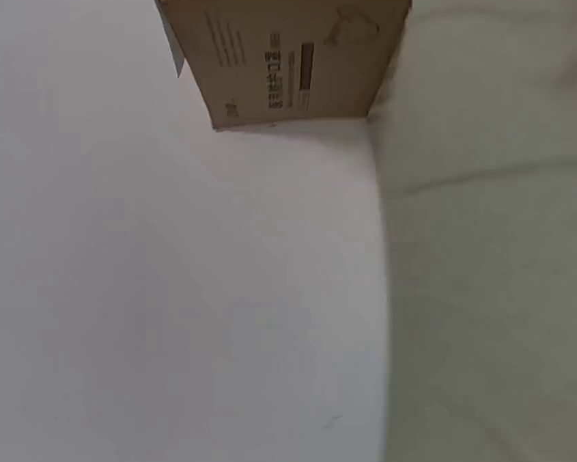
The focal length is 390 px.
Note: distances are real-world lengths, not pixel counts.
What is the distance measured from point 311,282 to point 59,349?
0.863 meters

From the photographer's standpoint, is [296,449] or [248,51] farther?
[296,449]

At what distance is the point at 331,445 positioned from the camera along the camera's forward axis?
3.530 feet

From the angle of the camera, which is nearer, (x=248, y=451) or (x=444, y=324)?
(x=444, y=324)

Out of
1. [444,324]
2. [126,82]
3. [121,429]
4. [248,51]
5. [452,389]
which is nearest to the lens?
[452,389]

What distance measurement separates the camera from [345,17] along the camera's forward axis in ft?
2.639

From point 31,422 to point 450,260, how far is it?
1381 millimetres

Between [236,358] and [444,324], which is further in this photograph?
[236,358]

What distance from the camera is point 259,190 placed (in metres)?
1.233

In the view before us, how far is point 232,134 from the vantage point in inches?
50.03

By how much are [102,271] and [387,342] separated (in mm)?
930

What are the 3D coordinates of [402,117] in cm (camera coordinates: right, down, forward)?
(28.9, -28.0, 93.9)

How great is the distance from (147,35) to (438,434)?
60.83 inches

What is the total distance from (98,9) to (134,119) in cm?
61.8

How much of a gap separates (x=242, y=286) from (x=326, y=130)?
575mm

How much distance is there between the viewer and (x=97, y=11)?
54.23 inches

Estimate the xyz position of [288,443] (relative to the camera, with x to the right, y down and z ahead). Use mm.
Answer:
(33, 629, 1071)

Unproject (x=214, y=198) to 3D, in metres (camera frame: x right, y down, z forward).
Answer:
(-0.229, -0.104, 1.221)

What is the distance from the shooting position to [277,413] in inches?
42.89

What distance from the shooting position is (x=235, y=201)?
1.222 m

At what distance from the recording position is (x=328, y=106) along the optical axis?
121.2 centimetres

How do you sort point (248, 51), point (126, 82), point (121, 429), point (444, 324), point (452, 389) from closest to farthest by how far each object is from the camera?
point (452, 389) → point (444, 324) → point (248, 51) → point (121, 429) → point (126, 82)

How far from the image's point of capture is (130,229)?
1187mm
